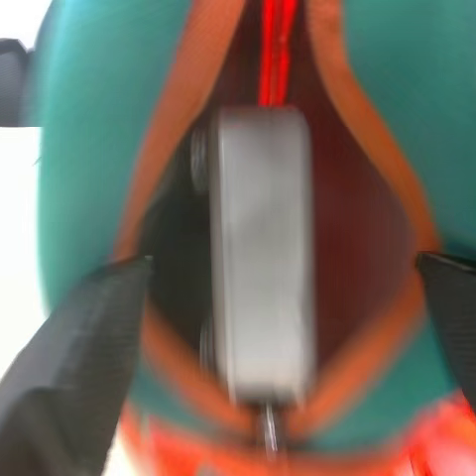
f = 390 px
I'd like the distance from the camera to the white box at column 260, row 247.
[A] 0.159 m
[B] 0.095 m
[B]
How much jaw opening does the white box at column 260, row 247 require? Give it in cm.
2.5 cm.
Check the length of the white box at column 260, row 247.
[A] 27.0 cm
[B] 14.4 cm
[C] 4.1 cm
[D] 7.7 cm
[D]
